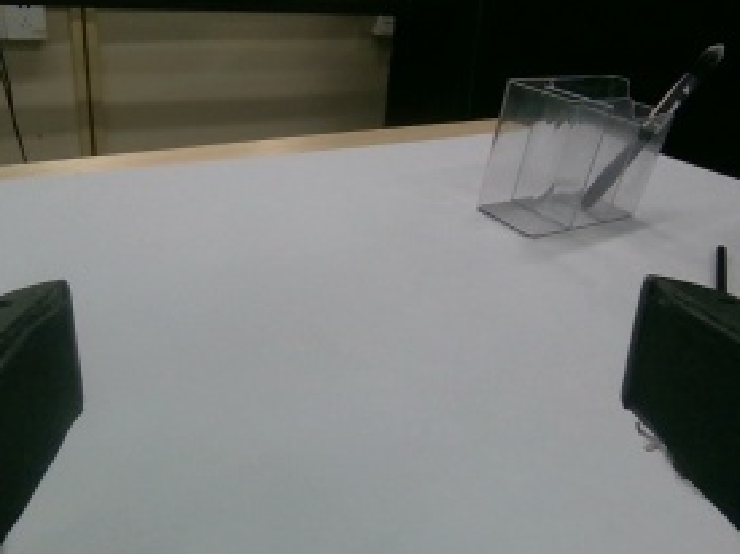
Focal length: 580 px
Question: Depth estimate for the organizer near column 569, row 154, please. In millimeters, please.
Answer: It's roughly 405 millimeters from the lens.

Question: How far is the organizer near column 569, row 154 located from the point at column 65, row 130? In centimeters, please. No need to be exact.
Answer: About 134 centimeters apart.

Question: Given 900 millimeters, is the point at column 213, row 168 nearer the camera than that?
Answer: Yes

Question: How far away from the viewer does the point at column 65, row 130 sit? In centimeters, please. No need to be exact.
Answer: Close to 136 centimeters.

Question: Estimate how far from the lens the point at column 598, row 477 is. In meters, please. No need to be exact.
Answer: It's about 0.24 meters away.

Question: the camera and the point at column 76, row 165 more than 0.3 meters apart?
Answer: Yes

